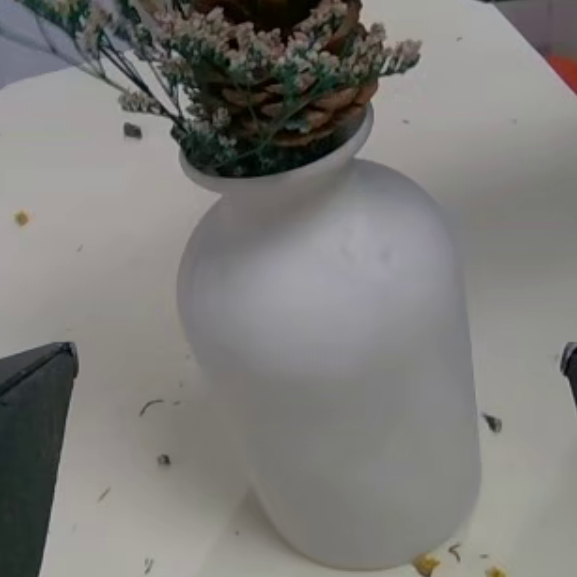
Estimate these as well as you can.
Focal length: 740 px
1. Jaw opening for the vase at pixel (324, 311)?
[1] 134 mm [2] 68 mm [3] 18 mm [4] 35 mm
2
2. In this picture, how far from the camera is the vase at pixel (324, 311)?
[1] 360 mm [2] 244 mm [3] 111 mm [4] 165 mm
4
